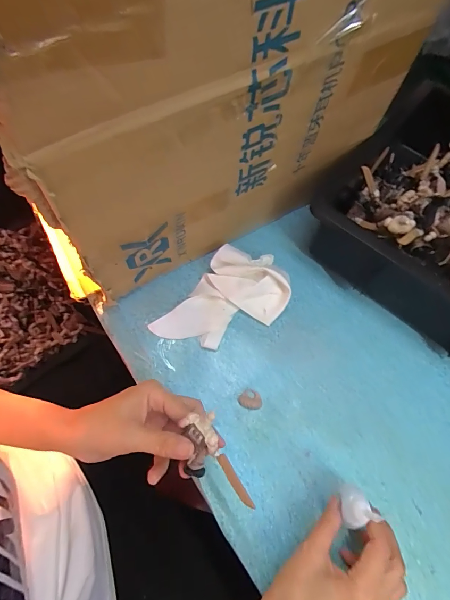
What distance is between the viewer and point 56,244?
0.42 meters

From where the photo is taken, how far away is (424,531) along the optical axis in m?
0.33

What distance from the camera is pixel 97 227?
0.900ft

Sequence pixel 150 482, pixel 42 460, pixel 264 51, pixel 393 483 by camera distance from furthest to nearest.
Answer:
pixel 42 460 → pixel 393 483 → pixel 150 482 → pixel 264 51

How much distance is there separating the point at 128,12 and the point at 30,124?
0.08m

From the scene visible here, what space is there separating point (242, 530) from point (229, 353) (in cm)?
17.1

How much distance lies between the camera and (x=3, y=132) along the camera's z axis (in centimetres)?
18.2

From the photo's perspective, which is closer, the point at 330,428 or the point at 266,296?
the point at 330,428

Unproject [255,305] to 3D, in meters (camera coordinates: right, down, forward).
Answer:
(0.036, 0.007, 0.406)

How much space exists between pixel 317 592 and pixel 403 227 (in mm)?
338

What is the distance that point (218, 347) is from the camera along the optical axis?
386 millimetres

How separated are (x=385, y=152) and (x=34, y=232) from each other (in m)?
0.64

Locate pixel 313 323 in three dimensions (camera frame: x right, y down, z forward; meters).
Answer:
(0.107, 0.028, 0.414)

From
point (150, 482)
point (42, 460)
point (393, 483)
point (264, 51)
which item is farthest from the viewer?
point (42, 460)

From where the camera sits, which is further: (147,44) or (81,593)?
(81,593)

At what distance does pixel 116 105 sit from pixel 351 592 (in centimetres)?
37.4

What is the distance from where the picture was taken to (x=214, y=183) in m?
0.31

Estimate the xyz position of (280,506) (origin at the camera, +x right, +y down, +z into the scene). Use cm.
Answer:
(5.4, 20.2, 33.5)

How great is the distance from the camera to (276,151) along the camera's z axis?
326 mm

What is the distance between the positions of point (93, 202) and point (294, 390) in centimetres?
27.6

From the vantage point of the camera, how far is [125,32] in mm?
177

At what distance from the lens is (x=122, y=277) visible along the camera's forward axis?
0.36 meters

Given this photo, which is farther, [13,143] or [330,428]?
[330,428]
